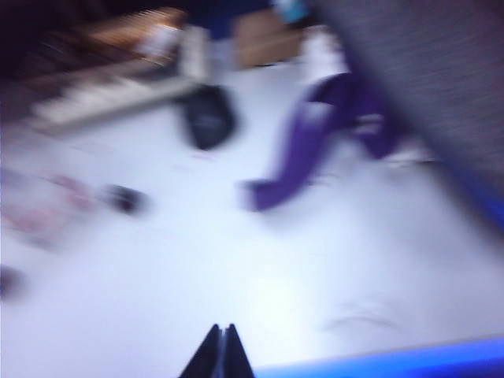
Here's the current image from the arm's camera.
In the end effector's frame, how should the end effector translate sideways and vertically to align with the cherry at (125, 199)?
left by 120 mm / down by 105 mm
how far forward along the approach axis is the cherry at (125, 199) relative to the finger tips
approx. 219 mm
